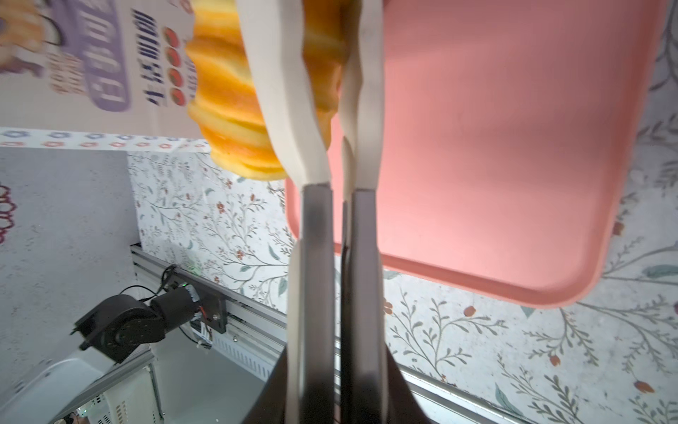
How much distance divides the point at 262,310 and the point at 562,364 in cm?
34.0

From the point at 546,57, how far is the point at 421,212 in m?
0.13

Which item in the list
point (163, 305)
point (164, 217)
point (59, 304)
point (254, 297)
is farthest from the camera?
point (59, 304)

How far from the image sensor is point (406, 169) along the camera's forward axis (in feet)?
0.69

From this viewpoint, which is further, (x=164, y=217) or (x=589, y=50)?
(x=164, y=217)

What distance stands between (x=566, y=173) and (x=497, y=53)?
0.09m

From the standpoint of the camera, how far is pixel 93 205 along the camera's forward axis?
22.23 inches

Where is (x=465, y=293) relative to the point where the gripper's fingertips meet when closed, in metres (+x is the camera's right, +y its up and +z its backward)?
(0.113, -0.020, -0.110)

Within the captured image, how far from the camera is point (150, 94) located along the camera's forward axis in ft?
0.70

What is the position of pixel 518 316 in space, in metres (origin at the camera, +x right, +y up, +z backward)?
(0.144, -0.082, -0.187)

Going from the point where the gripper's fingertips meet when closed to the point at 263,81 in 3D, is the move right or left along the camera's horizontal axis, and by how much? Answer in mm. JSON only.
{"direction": "left", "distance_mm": 19}

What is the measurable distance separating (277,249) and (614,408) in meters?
0.33

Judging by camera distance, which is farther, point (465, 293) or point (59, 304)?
point (59, 304)

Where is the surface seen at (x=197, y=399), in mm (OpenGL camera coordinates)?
(-322, -419, -549)

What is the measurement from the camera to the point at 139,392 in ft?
2.24

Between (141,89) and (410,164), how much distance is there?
245 millimetres

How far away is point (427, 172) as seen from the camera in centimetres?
20.3

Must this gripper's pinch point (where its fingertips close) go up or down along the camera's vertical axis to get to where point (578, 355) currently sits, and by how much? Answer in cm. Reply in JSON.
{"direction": "down", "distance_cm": 5.1}

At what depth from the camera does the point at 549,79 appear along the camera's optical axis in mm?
154

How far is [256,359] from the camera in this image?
0.39 m

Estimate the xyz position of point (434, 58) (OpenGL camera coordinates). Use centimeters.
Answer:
(7.7, 10.9, -18.6)

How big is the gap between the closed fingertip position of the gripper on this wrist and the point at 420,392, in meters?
0.21

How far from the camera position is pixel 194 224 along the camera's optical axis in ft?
1.43

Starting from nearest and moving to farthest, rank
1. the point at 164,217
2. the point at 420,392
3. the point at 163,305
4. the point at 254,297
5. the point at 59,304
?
1. the point at 420,392
2. the point at 254,297
3. the point at 163,305
4. the point at 164,217
5. the point at 59,304

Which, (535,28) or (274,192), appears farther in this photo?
(274,192)

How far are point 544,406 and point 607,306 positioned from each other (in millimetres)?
92

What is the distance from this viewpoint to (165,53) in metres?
0.22
